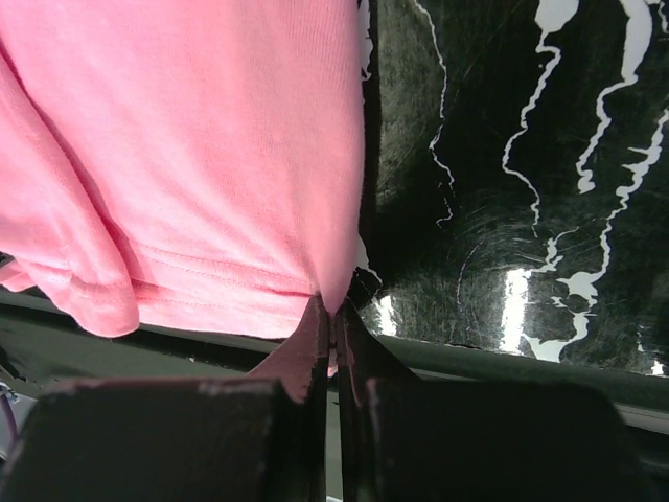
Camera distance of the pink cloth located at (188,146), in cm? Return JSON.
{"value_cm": 12.7}
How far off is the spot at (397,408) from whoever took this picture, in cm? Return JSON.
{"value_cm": 3.3}
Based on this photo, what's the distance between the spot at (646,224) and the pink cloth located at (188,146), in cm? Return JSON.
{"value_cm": 12.6}
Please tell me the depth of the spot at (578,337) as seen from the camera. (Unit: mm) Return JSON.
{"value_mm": 123}
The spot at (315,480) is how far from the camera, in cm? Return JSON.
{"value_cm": 6.8}
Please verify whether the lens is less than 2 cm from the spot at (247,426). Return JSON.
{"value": false}
